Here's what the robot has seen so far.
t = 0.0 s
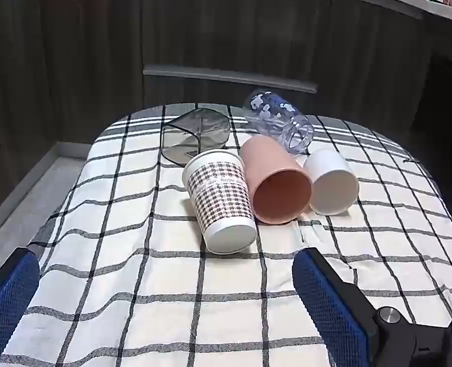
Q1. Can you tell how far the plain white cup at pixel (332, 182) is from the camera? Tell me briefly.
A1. Around 14.0 inches.

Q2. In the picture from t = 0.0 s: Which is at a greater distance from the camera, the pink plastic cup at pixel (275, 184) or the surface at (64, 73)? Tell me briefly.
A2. The farther one is the surface at (64, 73).

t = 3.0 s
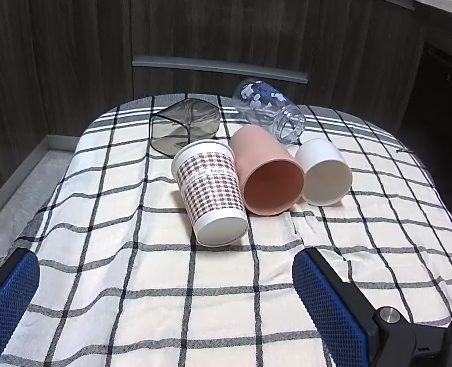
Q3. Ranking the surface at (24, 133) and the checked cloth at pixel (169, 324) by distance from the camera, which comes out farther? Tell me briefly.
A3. The surface at (24, 133), by depth.

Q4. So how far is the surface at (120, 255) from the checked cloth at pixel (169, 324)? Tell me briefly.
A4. About 3.1 inches apart.

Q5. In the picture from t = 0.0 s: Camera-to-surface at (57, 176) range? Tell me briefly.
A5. Close to 43.6 inches.

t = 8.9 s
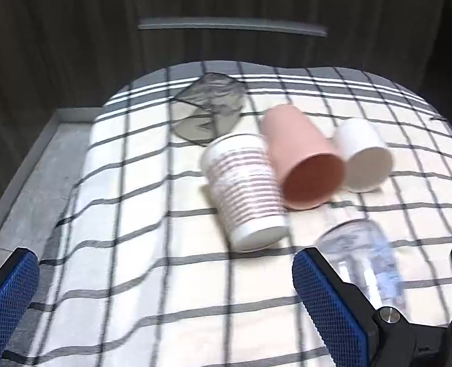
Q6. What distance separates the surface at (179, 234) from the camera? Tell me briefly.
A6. Looks like 11.4 inches.

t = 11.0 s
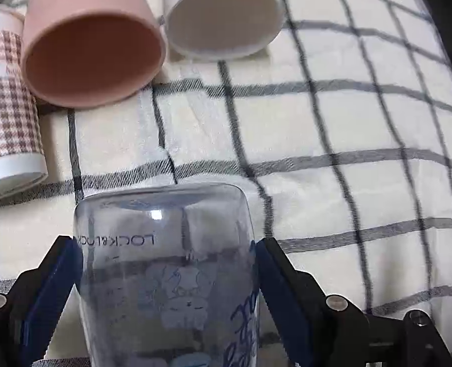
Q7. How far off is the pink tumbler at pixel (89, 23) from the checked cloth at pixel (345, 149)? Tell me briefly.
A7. Looks like 6.7 inches.

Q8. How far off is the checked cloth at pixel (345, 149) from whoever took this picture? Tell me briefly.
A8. I'd estimate 7.5 inches.

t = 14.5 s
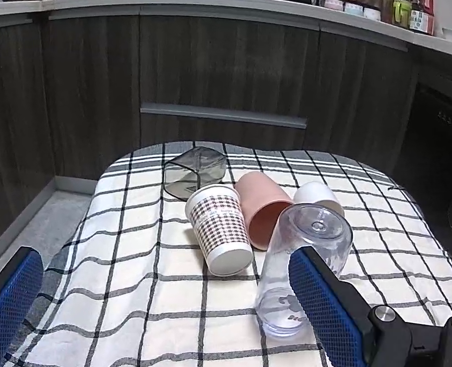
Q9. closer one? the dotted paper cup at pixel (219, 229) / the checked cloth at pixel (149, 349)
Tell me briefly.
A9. That would be the checked cloth.

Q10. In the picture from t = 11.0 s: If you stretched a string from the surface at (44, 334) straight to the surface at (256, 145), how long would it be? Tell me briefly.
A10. I'd say 5.8 inches.

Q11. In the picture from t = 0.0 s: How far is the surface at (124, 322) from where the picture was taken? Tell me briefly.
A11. Its depth is about 8.8 inches.

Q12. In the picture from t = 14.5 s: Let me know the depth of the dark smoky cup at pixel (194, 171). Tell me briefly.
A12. About 19.8 inches.

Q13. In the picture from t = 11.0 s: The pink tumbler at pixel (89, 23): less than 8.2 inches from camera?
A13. Yes.

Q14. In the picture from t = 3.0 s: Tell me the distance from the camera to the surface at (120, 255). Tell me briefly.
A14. About 10.5 inches from the camera.

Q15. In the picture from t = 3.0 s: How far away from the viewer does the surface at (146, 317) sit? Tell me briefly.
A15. About 9.1 inches.

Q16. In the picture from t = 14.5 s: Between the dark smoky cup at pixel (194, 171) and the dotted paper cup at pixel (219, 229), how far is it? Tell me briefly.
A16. roughly 7.3 inches

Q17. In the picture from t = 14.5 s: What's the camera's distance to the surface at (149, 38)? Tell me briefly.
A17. Approximately 35.7 inches.

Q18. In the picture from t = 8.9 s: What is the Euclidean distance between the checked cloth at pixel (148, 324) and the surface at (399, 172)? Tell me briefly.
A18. Around 13.6 inches, point to point.

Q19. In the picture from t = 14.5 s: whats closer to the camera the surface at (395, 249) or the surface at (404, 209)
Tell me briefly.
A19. It's the surface at (395, 249).

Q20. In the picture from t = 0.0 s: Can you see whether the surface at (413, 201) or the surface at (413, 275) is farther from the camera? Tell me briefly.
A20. the surface at (413, 201)

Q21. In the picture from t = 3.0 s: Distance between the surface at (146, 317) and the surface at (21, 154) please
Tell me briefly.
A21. Approximately 39.5 inches.

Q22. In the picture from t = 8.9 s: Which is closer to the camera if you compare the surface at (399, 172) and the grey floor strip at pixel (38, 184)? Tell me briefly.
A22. the surface at (399, 172)

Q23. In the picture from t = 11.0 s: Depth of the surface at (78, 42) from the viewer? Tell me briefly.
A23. The surface at (78, 42) sits about 5.6 inches away.

